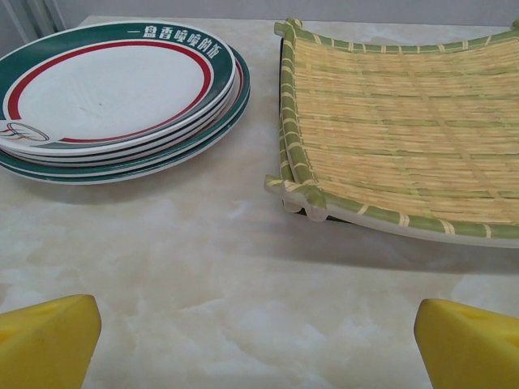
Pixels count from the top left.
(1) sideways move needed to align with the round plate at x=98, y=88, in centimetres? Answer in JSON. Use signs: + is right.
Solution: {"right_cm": -12.3}
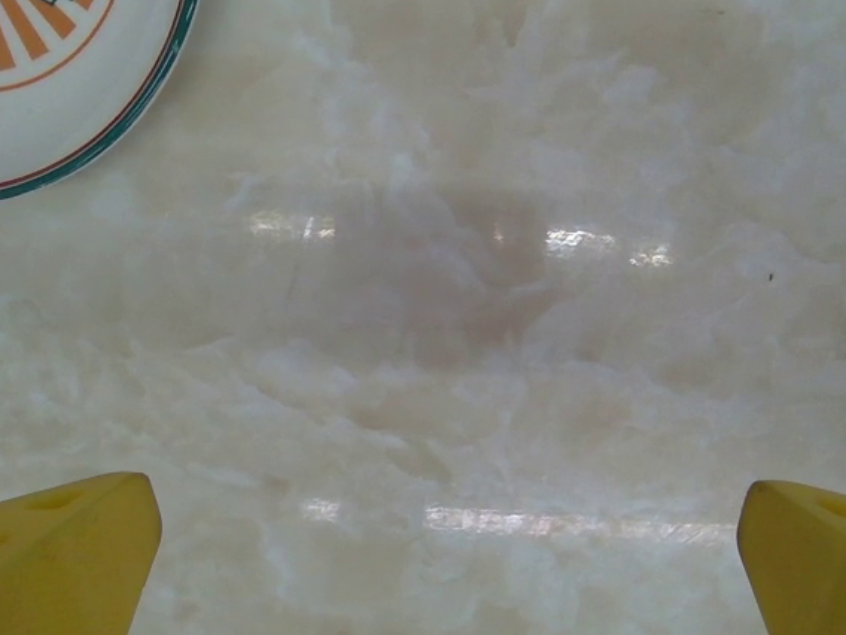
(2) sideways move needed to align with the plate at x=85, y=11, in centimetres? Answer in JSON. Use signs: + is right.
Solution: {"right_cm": -13.2}
